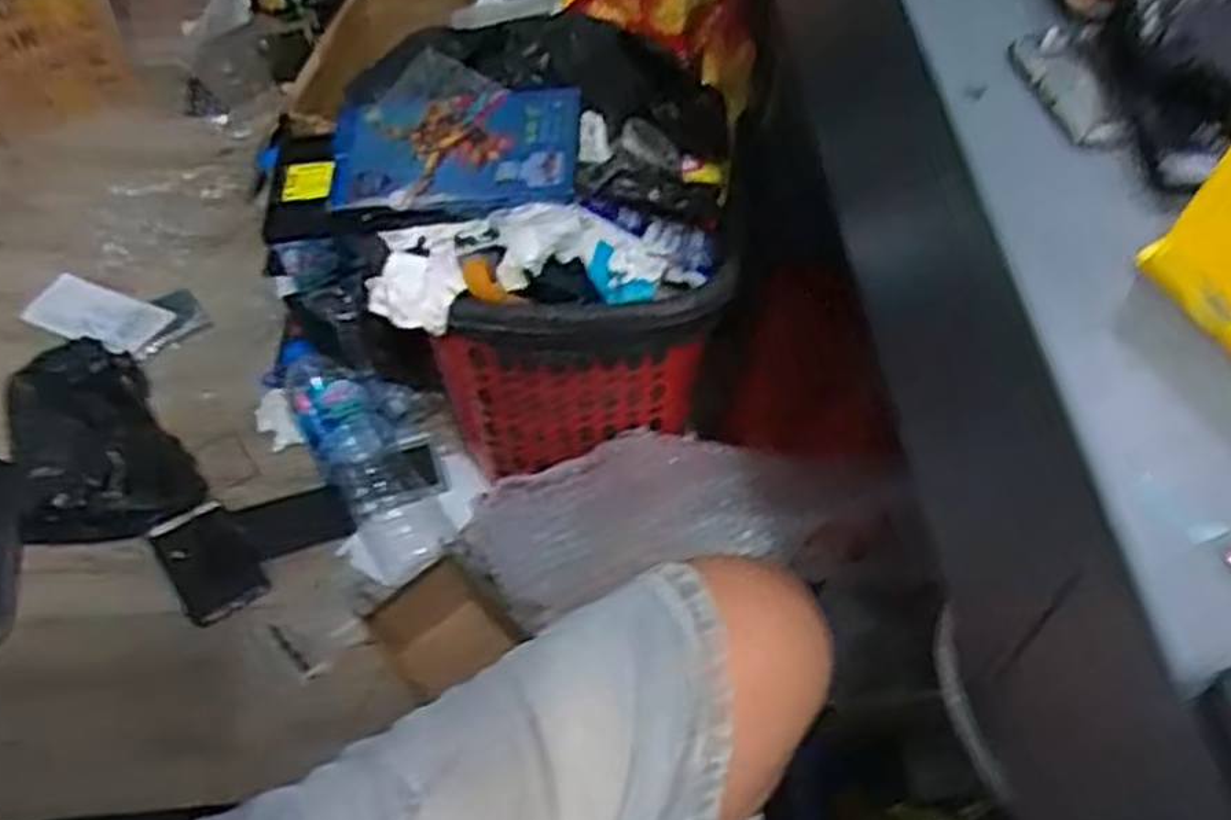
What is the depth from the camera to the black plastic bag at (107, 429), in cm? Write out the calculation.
Edges: (87, 338), (87, 544)
Real size across the view ≈ 22.2 cm
Apparent size = 544 − 338 = 206 px
Focal length ≈ 1040 px
Distance = focal length × real size / apparent size = 1040 × 22.2 / 206 = 112.1 cm
